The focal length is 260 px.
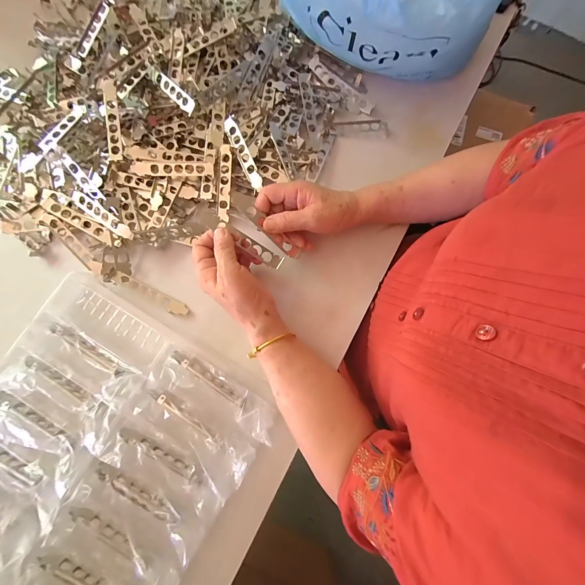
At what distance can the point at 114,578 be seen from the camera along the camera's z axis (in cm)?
31.6

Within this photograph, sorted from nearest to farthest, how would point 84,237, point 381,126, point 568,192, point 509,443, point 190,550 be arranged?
point 509,443, point 568,192, point 190,550, point 84,237, point 381,126

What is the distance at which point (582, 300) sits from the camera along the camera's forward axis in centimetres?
16.5

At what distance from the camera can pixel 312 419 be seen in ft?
1.02

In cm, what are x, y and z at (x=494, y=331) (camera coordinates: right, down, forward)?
(14.9, 2.9, 19.6)

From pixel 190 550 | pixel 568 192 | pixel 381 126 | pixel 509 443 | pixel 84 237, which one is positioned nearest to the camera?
pixel 509 443

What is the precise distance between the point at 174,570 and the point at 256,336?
0.915 ft

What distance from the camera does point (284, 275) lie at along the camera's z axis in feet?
1.28

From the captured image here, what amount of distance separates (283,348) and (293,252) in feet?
0.44

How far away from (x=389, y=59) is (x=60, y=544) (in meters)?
0.74

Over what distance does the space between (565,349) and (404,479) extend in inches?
6.73

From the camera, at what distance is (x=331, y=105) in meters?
0.43

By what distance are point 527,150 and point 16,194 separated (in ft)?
2.19

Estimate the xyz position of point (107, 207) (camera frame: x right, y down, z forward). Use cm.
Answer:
(-26.3, -12.2, 37.6)

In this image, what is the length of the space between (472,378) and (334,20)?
449mm

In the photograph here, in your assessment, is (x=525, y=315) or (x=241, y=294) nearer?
(x=525, y=315)

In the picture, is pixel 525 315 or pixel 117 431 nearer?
pixel 525 315

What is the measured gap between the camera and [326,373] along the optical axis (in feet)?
1.12

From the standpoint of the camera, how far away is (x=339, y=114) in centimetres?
43.7

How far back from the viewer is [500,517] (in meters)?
0.16

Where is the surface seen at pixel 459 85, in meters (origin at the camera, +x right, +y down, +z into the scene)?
(0.296, -0.366, 0.467)

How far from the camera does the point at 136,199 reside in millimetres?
395
